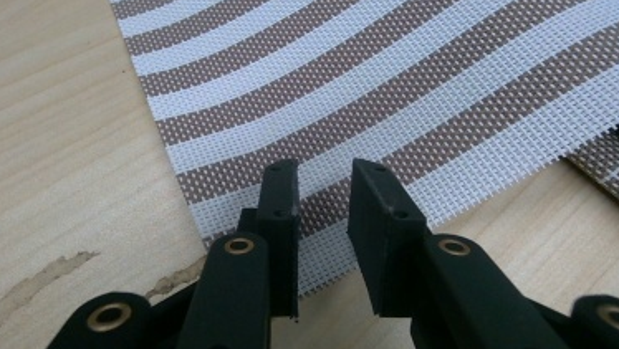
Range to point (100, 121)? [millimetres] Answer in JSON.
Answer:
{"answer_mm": 125}
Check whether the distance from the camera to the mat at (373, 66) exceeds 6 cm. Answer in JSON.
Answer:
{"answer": true}
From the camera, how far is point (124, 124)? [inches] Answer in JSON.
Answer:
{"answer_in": 4.9}
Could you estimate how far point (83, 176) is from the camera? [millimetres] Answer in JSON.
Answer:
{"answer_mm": 116}
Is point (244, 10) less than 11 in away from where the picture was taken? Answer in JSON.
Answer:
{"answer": true}
